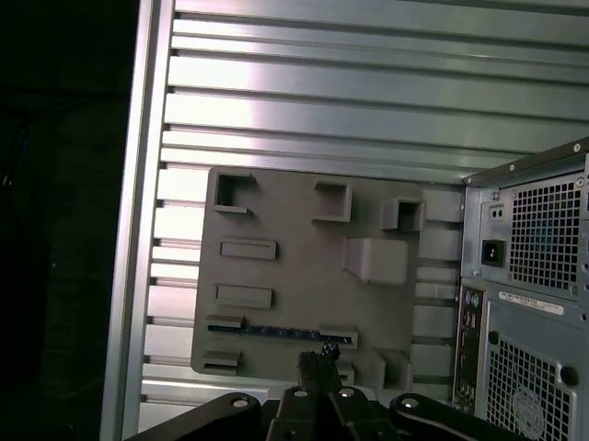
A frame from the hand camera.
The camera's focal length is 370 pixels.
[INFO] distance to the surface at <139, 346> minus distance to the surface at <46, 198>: -81.6 cm
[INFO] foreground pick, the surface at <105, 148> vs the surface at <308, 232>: The surface at <308, 232>
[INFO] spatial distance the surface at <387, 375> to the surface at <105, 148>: 117.0 cm
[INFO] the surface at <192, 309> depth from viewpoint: 36.9 cm
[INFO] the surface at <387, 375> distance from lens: 34.6 cm
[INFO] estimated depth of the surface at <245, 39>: 38.0 cm
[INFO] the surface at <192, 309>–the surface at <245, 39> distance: 28.5 cm
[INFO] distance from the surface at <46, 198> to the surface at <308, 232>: 116.8 cm
